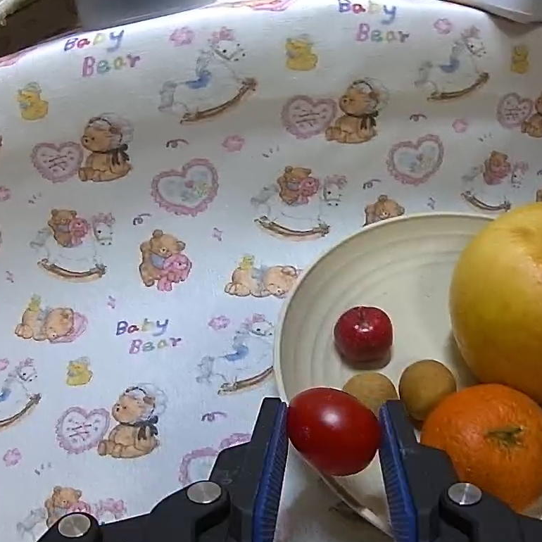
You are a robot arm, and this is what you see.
If you swept your gaze across the photo from one side edge to the other, which edge, left or right, should you start from to reach the teddy-bear print cloth at (22,314) as early as possible?
left
In standard image coordinates, is the x value of the teddy-bear print cloth at (22,314) less than half the image width?
yes
